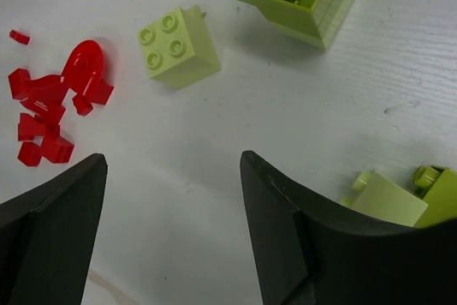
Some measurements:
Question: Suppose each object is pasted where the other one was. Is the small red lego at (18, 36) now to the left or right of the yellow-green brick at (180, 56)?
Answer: Right

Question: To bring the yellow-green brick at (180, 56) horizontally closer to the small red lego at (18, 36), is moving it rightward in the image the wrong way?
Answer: Yes

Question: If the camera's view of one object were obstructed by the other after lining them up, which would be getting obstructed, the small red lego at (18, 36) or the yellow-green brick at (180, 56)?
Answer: The small red lego

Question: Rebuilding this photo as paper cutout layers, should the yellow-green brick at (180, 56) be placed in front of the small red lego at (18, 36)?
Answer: Yes

